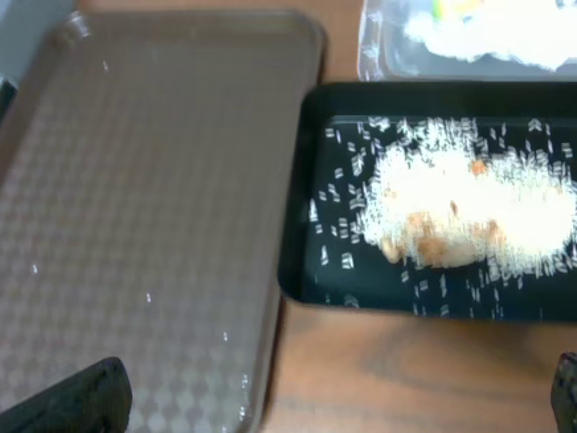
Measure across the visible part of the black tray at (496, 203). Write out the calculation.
True span ≈ 18.1 cm
Edges: (491, 318), (502, 84)
Span in pixels = √((502 − 491)² + (318 − 84)²) = 234 px
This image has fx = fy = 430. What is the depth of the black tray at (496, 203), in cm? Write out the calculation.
Distance from the camera = focal length × true span ÷ span in pixels = 430 × 18.1 ÷ 234 = 33.3 cm
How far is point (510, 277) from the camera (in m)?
0.314
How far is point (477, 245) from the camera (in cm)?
32.3
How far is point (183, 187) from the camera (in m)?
0.375
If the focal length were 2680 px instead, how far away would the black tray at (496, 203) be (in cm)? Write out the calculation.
Distance from the camera = focal length × true span ÷ span in pixels = 2680 × 18.1 ÷ 234 = 207.3 cm
